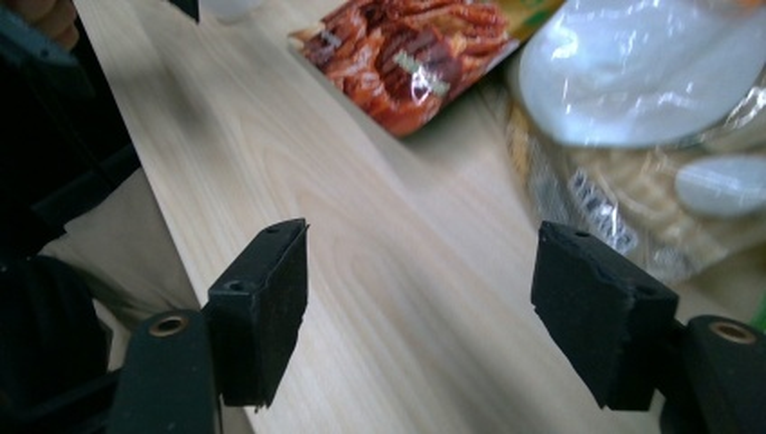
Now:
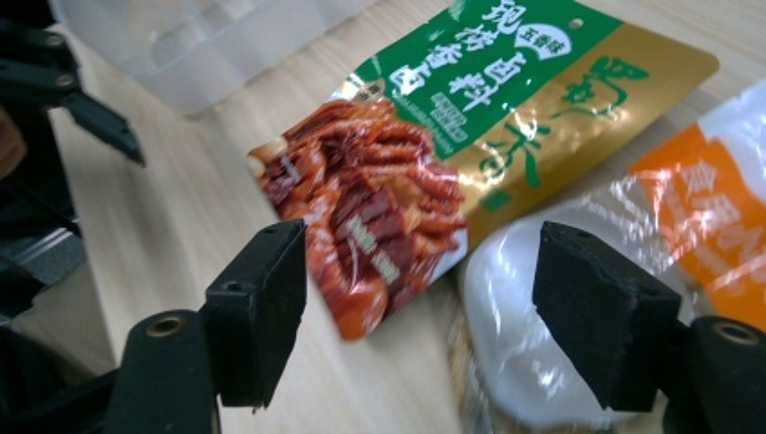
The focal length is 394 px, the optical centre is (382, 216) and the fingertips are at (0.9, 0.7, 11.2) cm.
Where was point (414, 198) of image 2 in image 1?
[458, 28]
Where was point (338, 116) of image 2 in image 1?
out of view
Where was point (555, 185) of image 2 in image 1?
out of view
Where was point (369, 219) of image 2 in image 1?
[415, 50]
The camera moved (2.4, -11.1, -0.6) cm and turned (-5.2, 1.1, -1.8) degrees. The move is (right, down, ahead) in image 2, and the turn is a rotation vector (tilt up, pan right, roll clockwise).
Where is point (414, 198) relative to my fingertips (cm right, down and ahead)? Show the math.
Same point in image 1: (458, 28)
Lens distortion: small
With the camera's turn undone = (458, 28) rotated by (5.2, -1.1, 1.8) degrees = (460, -15)
Shift in y = -15 − 198 = -213 px
Pixels from centre = -15 − 216 = -231 px
Depth = (focal length × move down − pixels from centre × move ahead) / shift = (394 × (-11.1) − (-231) × (-0.6)) / (-213) = (-4373.4 − 138.6) / (-213) = -4512 / (-213) = 21.2 cm
Right of the camera = (x − centre x) × depth / focal length = (414 − 382) × 21.2 / 394 = 1.7 cm
Down from the camera = (y − centre y) × depth / focal length = (198 − 216) × 21.2 / 394 = -1.0 cm
Offset = (right, down, depth) − fingertips = (1.7, -1.0, 21.2) − (0.9, 0.7, 11.2) = (0.8, -1.7, 10.0) cm
Would closing now pinch that exact spot? no
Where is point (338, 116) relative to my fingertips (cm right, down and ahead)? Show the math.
Same point in image 1: out of view, so can't triangulate
Depth by eye ≈ 25.4 cm
Right of the camera = (x − centre x) × depth / focal length = (338 − 382) × 25.4 / 394 = -2.8 cm
Down from the camera = (y − centre y) × depth / focal length = (116 − 216) × 25.4 / 394 = -6.4 cm
Offset = (right, down, depth) − fingertips = (-2.8, -6.4, 25.4) − (0.9, 0.7, 11.2) = (-3.7, -7.1, 14.2) cm
Would closing now pinch that exact spot? no
